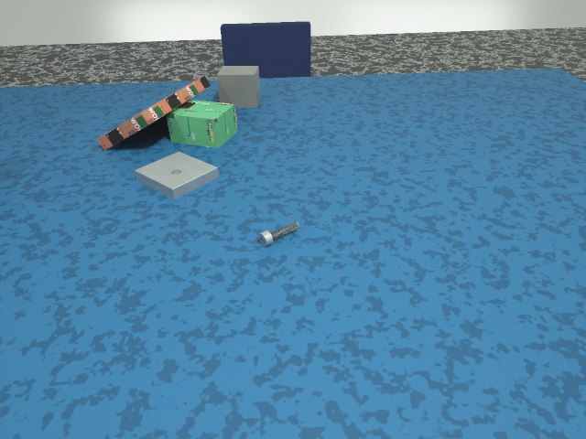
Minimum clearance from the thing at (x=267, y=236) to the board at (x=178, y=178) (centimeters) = 10.8
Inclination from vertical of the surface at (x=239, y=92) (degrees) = 0
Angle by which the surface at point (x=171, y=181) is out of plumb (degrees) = 89
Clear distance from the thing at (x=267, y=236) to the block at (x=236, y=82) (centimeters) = 29.5
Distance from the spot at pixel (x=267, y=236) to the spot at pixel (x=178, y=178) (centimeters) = 13.0
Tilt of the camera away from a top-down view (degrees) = 56
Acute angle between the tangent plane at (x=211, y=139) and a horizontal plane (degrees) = 90
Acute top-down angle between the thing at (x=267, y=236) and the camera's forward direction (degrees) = 55
